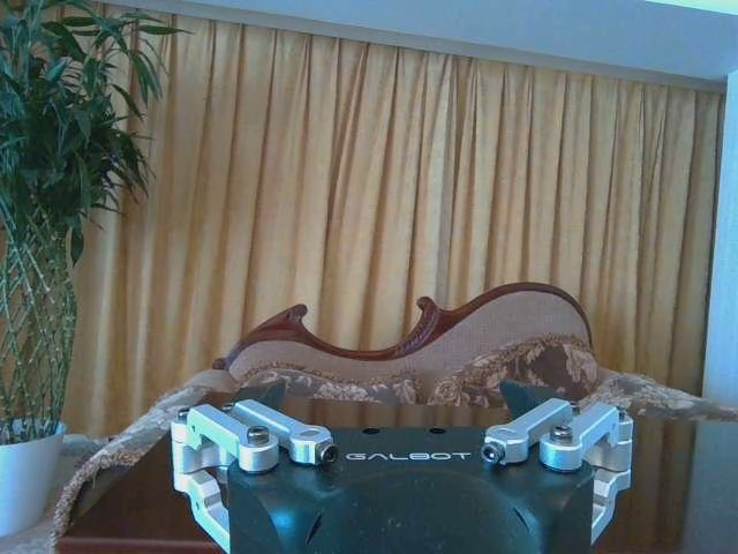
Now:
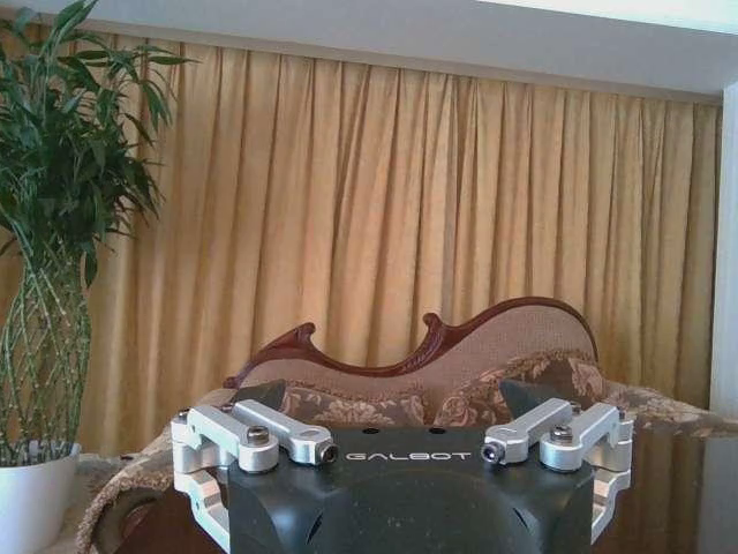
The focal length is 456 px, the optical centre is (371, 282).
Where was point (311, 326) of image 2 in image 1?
[303, 307]
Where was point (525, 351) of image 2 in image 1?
[519, 336]
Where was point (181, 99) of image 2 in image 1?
[172, 72]
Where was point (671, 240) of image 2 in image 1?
[669, 229]
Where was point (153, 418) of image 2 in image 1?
[142, 399]
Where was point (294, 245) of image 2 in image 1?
[287, 226]
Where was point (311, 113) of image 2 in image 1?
[307, 91]
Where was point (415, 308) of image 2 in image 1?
[409, 292]
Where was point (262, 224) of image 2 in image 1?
[255, 204]
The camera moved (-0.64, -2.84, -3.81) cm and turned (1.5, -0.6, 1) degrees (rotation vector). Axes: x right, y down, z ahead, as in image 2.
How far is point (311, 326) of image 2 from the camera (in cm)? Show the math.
Same point in image 1: (303, 307)
Lens distortion: small
With the camera's turn undone = (303, 307) rotated by (-1.5, 0.6, -1) degrees = (308, 320)
Disparity in y = 320 - 326 = -6 px, too small to triangulate
Estimated depth ~ 202.3 cm
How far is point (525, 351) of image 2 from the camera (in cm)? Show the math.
Same point in image 1: (519, 336)
Lens distortion: small
With the camera's turn undone = (519, 336) rotated by (-1.5, 0.6, -1) degrees = (526, 346)
Disparity in y = 346 - 351 = -5 px, too small to triangulate
Estimated depth ~ 201.6 cm
